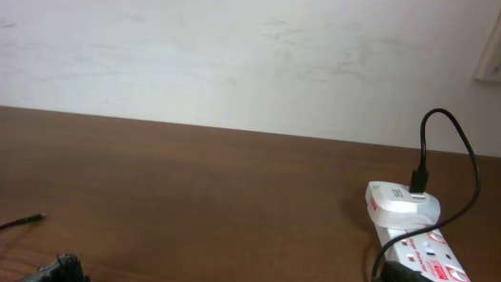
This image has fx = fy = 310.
Let me know the depth of the white adapter located at [401, 210]. Use inches. Leave out the unit.
=> 13.0
More than 1 inch wide: is that true of the white adapter located at [401, 210]? Reply YES or NO.
=> YES
